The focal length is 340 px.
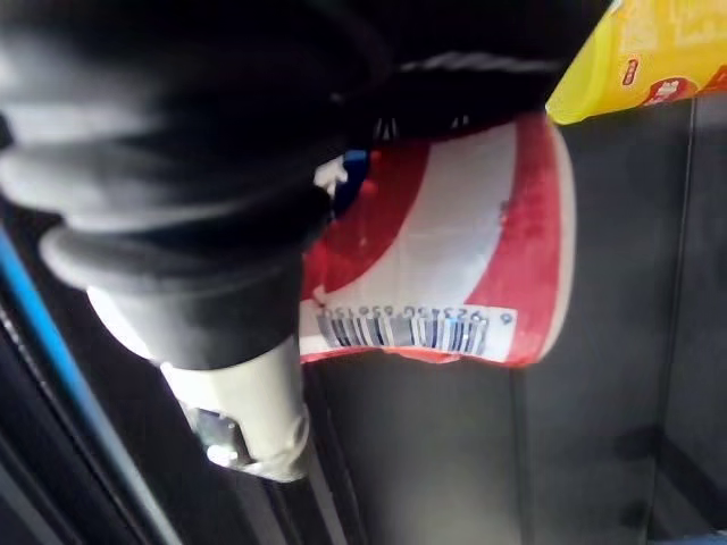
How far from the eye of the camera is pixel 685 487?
1.358ft

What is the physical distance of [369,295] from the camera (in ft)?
0.283

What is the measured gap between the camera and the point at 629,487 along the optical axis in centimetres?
47.4

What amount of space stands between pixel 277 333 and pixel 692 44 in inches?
9.86

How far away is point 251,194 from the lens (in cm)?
5.4

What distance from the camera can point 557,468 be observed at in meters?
0.471

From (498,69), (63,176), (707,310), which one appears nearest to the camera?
(63,176)

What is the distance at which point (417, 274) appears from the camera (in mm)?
83

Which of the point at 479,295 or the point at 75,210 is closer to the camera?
the point at 75,210

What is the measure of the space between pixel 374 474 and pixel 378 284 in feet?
1.595

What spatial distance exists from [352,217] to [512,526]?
2.006 feet

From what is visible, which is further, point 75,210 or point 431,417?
point 431,417

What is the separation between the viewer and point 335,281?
0.289 feet

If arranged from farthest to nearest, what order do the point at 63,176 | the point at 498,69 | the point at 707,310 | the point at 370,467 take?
1. the point at 370,467
2. the point at 707,310
3. the point at 498,69
4. the point at 63,176

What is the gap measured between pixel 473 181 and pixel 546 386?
44.2cm

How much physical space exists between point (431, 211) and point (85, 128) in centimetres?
6.5

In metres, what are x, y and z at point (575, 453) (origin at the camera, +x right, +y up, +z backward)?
(0.298, -0.226, -0.462)

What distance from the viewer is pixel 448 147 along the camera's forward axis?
8.1 cm

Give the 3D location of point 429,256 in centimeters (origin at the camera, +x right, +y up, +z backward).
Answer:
(1.8, 0.7, -8.2)

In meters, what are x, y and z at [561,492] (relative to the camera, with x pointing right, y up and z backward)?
(0.293, -0.292, -0.483)

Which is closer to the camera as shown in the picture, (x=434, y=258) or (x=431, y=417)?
(x=434, y=258)

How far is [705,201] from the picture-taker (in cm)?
32.5

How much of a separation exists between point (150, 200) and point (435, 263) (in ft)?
0.192
